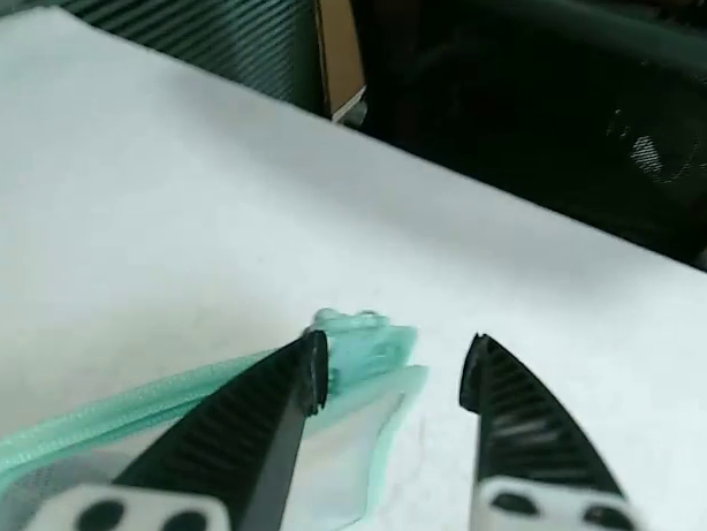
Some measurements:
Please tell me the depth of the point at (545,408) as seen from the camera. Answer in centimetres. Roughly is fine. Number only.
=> 10
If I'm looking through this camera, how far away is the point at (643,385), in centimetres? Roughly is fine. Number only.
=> 38
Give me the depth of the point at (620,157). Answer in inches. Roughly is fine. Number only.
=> 20
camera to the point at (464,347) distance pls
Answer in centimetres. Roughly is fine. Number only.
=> 39
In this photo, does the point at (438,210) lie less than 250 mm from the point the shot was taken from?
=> no
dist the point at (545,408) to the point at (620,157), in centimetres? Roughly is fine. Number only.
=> 49
